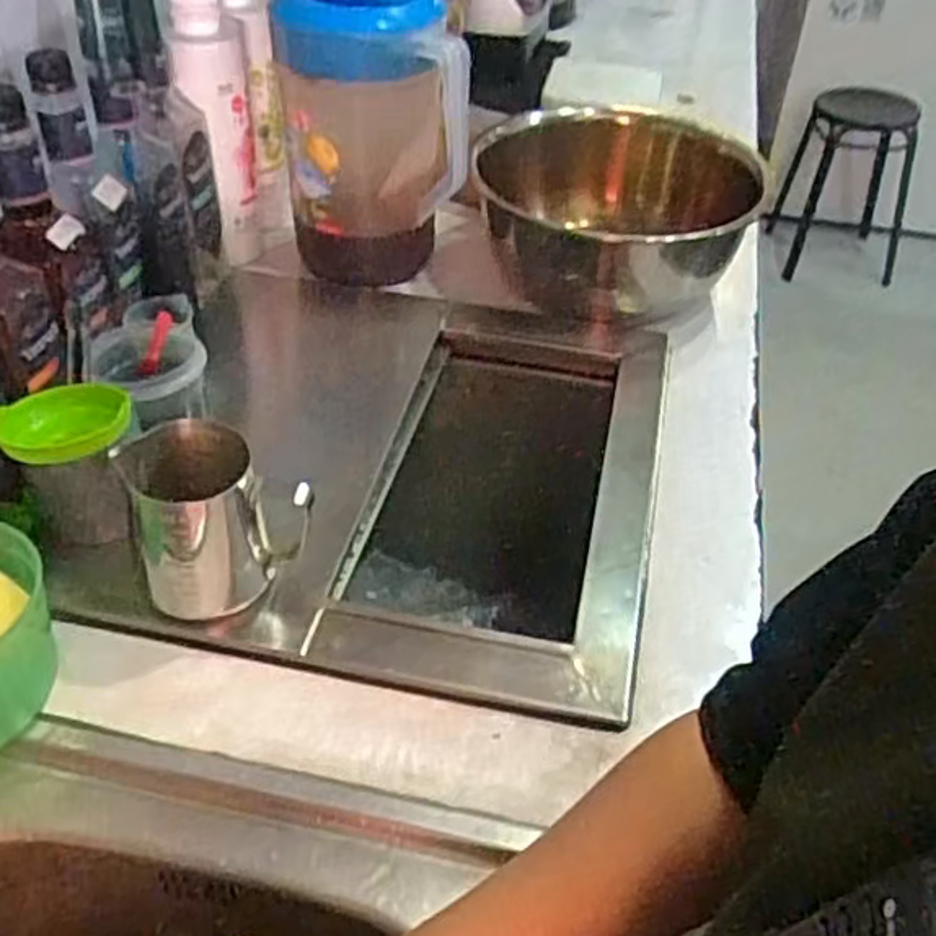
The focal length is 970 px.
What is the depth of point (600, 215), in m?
0.934
